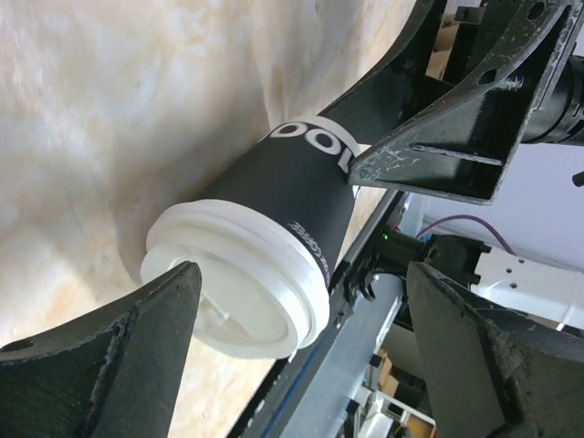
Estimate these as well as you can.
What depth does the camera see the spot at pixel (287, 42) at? 23.4 centimetres
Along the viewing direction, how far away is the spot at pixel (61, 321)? 16.5 centimetres
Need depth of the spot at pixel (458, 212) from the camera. 86.8 centimetres
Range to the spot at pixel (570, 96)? 22.4 centimetres
